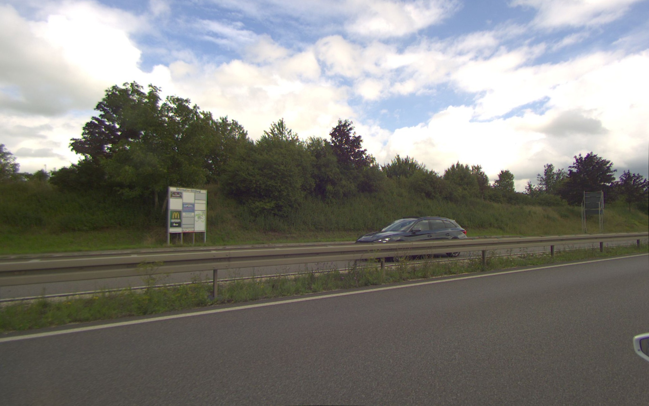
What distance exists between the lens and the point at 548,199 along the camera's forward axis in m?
54.4

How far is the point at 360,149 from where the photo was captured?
33078mm

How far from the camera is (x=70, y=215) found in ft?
63.8

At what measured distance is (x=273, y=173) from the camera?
26268 mm

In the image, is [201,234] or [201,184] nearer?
[201,234]

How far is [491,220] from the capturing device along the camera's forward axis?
39117 millimetres

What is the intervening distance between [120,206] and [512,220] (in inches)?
1631

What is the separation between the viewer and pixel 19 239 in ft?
57.9

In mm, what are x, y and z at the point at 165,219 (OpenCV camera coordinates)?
(-10463, 842, 21600)

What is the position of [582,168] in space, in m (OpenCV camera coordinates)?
(37.64, -5.21, 49.00)

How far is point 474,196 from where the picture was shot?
44899 mm

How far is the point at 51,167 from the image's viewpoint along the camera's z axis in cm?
2140

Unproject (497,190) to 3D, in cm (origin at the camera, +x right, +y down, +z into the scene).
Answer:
(2570, -212, 5006)

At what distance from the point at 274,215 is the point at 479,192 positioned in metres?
30.6

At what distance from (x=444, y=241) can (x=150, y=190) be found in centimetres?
2209

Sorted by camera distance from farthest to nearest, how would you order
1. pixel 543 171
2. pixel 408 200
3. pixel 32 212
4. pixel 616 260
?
pixel 543 171 > pixel 408 200 > pixel 32 212 > pixel 616 260

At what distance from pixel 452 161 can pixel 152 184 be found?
4610 centimetres

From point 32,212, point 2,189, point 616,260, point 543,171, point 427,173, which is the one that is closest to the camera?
point 616,260

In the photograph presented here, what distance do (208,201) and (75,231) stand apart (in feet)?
28.5

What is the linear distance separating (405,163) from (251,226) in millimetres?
31923

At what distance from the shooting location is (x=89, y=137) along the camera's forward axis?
20855 millimetres

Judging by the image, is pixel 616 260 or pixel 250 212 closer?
pixel 616 260

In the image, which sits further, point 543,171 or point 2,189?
point 543,171
